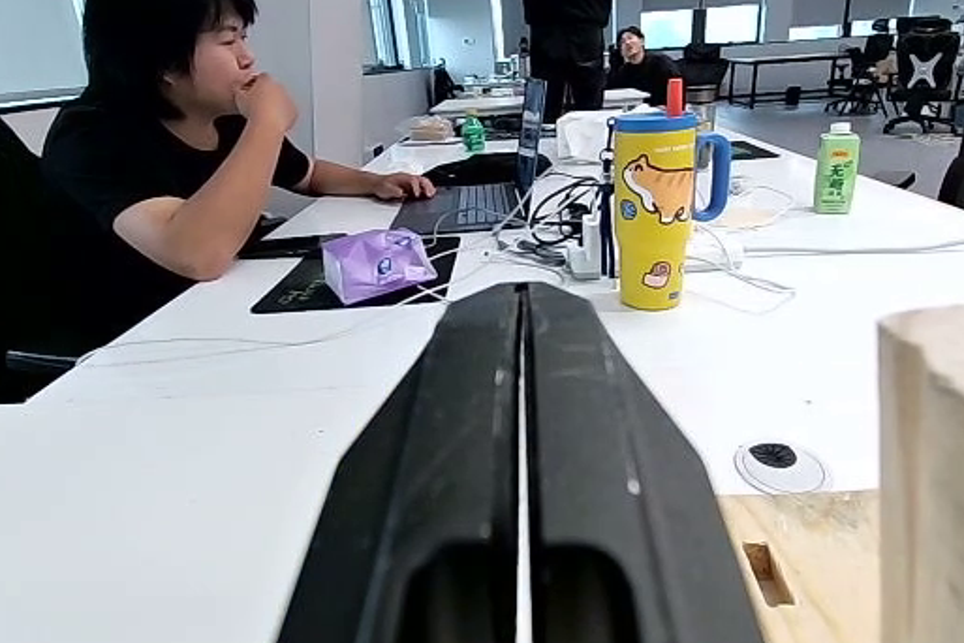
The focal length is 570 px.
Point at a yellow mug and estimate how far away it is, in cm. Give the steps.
Position in the image: (656, 209)
Edge pixels: (669, 308), (673, 118)
Apparent size = sqrt((673 - 669)^2 + (308 - 118)^2) = 190 px
Real size: about 20.5 cm
Distance from the camera = focal length * real size / apparent size = 570 * 20.5 / 190 = 61.5 cm
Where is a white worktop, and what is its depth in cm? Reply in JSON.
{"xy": [126, 502], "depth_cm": 38.8}
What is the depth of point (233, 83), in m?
0.910
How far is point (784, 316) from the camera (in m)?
0.593
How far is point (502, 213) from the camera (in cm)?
103.4
